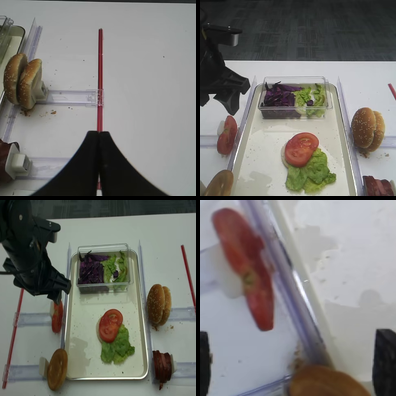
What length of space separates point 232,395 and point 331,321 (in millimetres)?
119

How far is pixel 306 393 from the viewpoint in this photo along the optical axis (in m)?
0.264

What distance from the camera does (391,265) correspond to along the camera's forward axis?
0.884 feet

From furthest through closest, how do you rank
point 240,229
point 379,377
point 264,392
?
point 264,392 > point 240,229 > point 379,377

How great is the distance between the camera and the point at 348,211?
0.254m

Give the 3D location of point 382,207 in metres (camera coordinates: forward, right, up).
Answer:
(0.255, 0.069, 0.074)

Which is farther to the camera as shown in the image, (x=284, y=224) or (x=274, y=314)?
(x=274, y=314)

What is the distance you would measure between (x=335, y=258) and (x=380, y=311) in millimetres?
64

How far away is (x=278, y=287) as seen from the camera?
0.271 m

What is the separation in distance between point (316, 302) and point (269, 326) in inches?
2.57

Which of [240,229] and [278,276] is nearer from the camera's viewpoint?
[240,229]

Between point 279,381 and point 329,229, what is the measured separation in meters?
0.147

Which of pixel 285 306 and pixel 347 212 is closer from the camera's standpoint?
pixel 347 212

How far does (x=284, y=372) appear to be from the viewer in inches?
11.70

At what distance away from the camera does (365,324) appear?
0.285 meters

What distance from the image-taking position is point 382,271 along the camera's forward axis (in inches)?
10.66

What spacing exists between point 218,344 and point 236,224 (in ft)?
0.389

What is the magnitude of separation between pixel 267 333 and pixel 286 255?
0.073 meters

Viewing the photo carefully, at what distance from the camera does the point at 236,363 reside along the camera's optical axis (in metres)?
0.292

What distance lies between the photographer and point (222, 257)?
20.1 centimetres

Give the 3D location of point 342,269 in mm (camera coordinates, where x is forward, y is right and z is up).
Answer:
(269, 38, 24)

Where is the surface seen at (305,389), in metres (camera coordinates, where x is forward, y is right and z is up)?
(0.263, 0.006, -0.075)

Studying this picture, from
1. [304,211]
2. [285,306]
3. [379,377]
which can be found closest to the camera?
[379,377]
